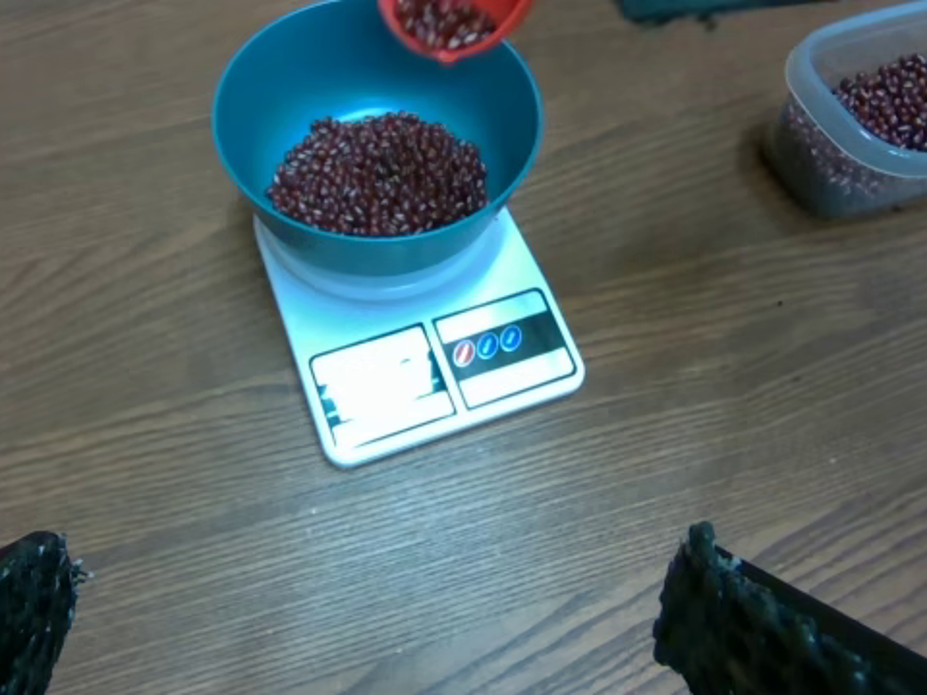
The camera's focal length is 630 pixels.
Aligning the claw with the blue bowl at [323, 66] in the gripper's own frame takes 3.4 cm to the left and 6.0 cm up.
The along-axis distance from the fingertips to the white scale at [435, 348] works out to 24.6 cm.
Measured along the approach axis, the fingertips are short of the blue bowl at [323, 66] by 33.9 cm.
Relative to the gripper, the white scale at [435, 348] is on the right.
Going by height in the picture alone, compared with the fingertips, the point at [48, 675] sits lower.
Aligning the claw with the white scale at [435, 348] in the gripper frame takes 3.1 cm to the right and 8.2 cm down.
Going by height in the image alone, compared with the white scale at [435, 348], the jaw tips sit lower.
